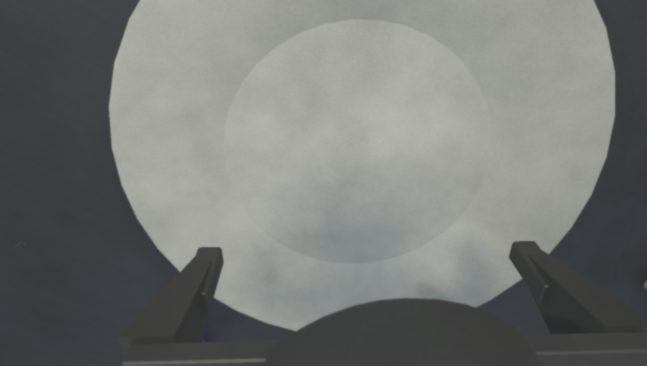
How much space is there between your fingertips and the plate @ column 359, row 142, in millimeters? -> 84 millimeters
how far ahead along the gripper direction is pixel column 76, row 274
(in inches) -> 3.7 inches
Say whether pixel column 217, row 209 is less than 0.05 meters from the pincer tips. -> no
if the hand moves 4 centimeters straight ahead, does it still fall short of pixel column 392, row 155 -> yes
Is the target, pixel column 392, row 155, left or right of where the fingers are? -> right
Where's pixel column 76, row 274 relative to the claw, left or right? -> left
